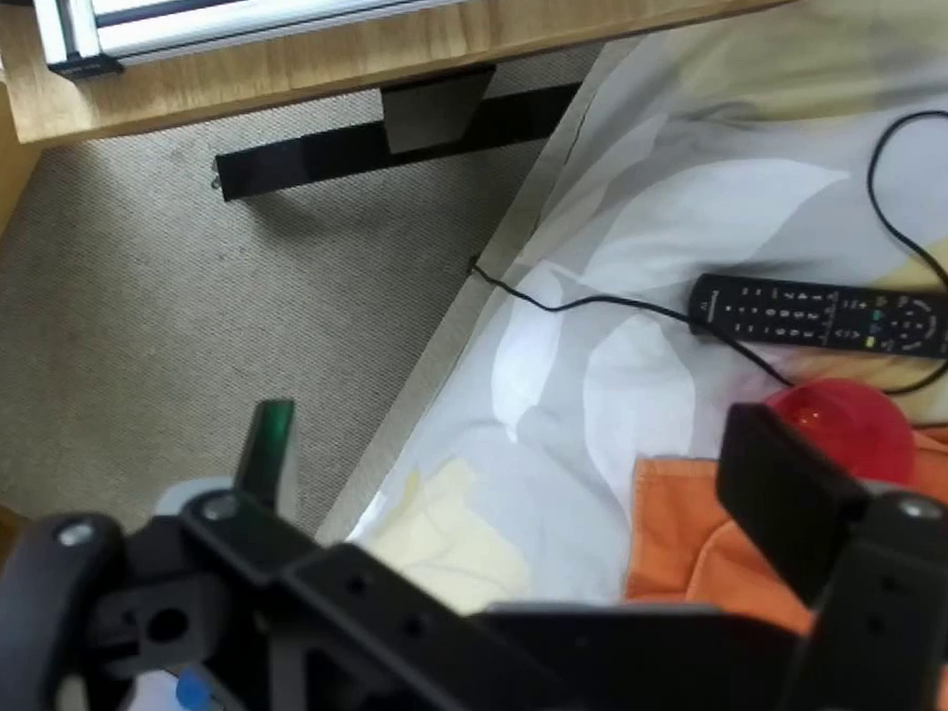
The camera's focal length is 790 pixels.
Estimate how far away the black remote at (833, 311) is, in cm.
60.2
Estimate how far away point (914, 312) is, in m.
0.600
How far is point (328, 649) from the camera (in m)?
0.087
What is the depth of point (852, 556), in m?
0.096
